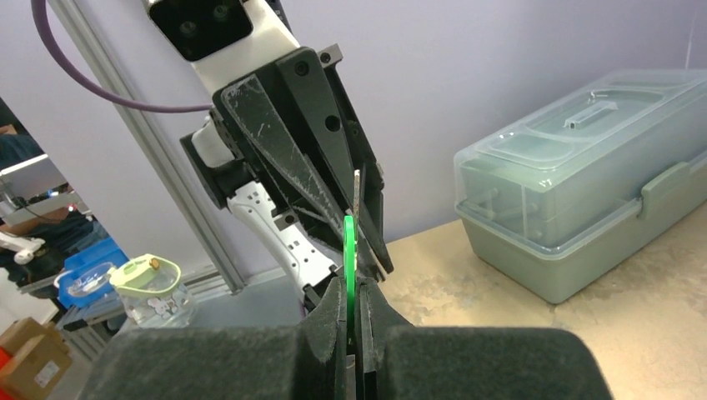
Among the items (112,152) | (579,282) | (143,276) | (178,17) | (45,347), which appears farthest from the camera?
(45,347)

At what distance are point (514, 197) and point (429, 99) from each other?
29.6 centimetres

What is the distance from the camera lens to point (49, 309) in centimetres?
235.0

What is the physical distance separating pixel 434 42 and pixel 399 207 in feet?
1.11

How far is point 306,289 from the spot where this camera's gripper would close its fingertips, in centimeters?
36.7

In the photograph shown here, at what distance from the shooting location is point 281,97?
0.659 feet

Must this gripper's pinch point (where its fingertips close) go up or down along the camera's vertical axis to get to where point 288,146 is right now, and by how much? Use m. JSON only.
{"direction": "up", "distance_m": 0.066}

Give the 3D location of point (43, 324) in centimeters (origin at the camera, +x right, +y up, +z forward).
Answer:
(-195.9, -74.8, 221.4)

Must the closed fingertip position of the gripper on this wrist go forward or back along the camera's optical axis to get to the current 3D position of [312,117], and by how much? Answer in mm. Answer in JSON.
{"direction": "forward", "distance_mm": 44}

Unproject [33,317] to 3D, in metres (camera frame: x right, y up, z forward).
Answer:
(-2.082, -0.728, 2.283)

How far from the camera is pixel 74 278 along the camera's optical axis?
0.98m

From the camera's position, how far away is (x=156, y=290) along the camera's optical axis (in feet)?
2.29

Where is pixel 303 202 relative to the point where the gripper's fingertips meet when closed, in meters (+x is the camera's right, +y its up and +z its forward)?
(-0.029, 0.037, 0.060)

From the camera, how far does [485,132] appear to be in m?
0.74

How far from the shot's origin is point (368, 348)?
8.3cm

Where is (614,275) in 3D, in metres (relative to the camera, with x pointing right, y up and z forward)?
(0.388, -0.109, 0.546)

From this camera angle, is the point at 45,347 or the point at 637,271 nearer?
the point at 637,271

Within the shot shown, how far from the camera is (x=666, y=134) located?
1.652ft

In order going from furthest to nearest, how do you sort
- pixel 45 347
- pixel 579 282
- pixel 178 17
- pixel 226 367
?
pixel 45 347 → pixel 579 282 → pixel 178 17 → pixel 226 367

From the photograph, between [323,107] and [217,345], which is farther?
[323,107]

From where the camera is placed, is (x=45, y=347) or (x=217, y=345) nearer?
(x=217, y=345)

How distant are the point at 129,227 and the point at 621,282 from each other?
97.1cm

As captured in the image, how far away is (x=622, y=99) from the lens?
564 millimetres

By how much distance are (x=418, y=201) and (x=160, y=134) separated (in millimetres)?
536

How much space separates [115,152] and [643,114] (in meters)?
0.94

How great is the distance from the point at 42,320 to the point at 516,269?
295.9 cm

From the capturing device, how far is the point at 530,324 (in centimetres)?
52.1
